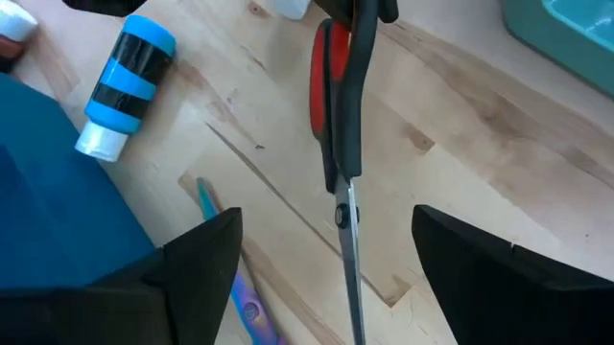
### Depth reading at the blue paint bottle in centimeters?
20.5 centimetres.

